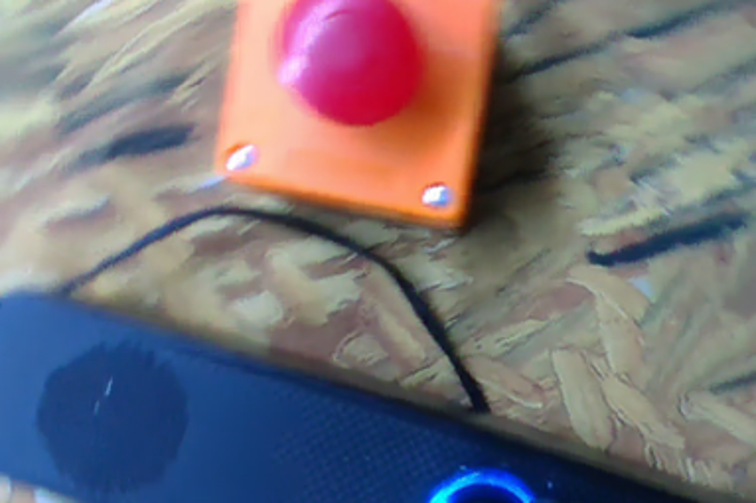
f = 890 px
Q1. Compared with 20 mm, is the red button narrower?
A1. No

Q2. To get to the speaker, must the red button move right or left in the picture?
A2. Left

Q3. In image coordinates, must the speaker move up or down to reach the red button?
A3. Up

